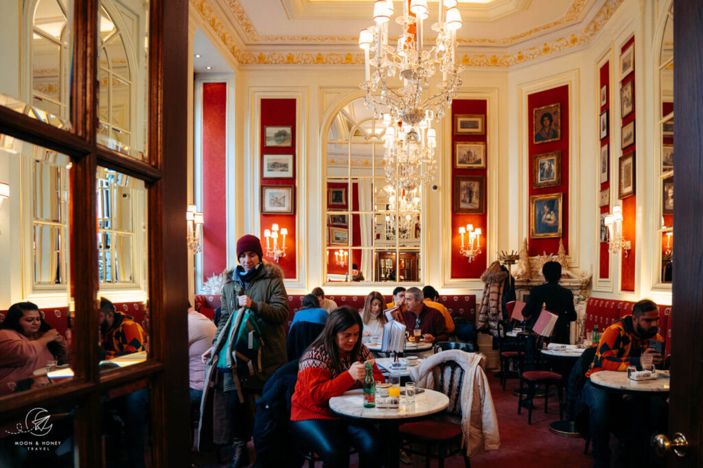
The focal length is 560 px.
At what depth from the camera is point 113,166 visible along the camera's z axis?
2.96 ft

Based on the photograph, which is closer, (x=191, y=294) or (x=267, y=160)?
(x=191, y=294)

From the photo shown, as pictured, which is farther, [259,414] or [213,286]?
[213,286]

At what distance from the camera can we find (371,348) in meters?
5.70

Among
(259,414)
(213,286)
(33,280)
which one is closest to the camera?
(33,280)

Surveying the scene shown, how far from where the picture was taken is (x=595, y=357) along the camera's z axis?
4387 mm

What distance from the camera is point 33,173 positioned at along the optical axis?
733 mm

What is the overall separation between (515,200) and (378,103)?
15.2 ft

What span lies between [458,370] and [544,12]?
6723mm

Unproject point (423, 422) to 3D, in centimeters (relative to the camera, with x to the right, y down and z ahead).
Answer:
(51, 133, 394)

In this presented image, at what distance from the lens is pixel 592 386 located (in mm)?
4258

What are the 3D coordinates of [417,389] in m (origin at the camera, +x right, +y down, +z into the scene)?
(0.44, 1.02, 3.67)

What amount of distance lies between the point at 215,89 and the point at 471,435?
25.3 ft

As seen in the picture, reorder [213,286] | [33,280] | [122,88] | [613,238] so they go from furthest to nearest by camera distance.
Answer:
1. [213,286]
2. [613,238]
3. [122,88]
4. [33,280]

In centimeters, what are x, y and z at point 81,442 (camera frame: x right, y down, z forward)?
(-39, 30, 80)

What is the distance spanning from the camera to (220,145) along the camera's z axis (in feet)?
30.9

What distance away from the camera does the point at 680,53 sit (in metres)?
1.25

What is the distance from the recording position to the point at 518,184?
9.55m

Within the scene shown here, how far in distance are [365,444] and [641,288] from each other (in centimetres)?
466

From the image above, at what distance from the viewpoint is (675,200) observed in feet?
4.10

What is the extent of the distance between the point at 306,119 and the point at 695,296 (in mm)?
8996

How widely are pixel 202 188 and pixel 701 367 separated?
8.87m

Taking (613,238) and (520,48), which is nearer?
(613,238)
